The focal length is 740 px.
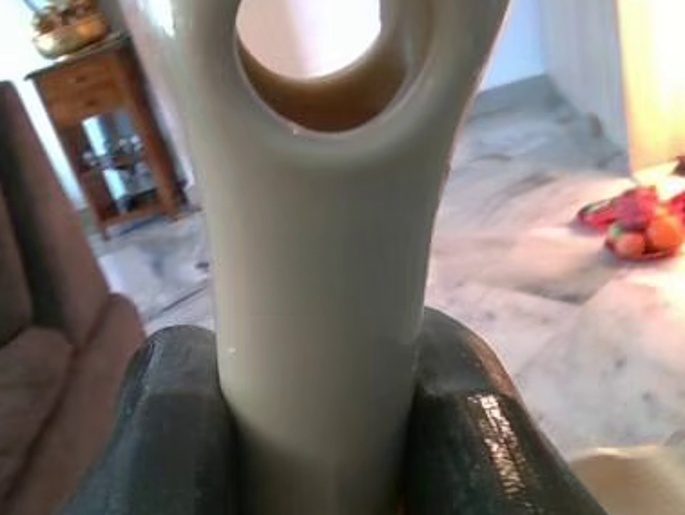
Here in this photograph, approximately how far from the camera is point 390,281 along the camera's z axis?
67mm

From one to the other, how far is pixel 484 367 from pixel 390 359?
12 millimetres

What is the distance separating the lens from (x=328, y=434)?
72 mm

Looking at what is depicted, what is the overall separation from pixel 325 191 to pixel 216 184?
0.010m

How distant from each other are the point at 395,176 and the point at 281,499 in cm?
3.6

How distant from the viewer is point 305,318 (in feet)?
0.214

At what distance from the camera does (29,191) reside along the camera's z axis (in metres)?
0.963

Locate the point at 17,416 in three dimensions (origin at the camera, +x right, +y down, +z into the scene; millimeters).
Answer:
(-375, 182, 804)

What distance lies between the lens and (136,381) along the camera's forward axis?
0.260 ft

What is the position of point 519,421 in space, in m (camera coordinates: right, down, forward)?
(0.017, 0.016, 0.071)

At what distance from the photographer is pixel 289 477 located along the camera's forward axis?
75 mm

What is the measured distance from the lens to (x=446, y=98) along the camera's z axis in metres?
0.066

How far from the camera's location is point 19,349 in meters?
0.874

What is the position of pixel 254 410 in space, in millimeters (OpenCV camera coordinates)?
(-9, 15, 72)

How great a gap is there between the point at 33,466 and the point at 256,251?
2.792 ft

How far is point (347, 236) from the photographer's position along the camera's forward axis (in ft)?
0.205
